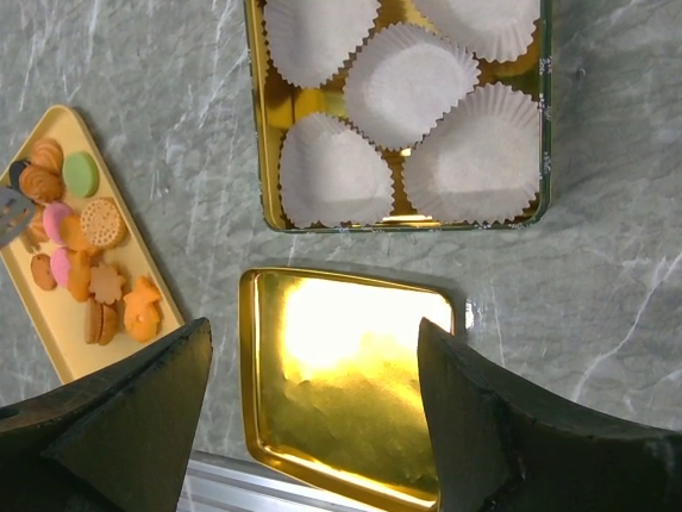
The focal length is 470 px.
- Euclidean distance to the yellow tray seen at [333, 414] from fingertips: 24.4 centimetres
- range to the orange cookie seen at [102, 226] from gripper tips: 36.5 centimetres
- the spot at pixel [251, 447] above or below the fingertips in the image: below
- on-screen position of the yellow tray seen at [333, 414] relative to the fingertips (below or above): below
